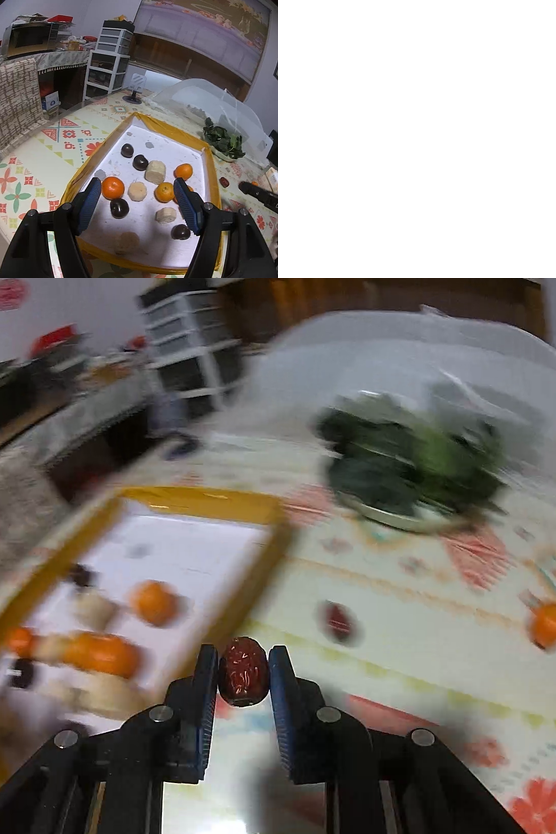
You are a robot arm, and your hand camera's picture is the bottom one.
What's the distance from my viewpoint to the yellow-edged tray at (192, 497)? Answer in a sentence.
It's about 0.314 m away.

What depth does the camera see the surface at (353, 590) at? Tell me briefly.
0.234 m, roughly.

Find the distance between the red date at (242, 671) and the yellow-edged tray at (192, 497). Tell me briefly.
Around 0.243 m, point to point.

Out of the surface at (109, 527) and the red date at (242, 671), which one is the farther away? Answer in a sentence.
My answer is the surface at (109, 527).

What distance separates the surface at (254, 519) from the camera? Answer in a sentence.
It's roughly 0.293 m from the lens.

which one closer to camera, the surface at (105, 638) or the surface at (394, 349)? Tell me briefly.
The surface at (105, 638).

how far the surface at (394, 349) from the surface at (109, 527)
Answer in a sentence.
My estimate is 0.486 m.

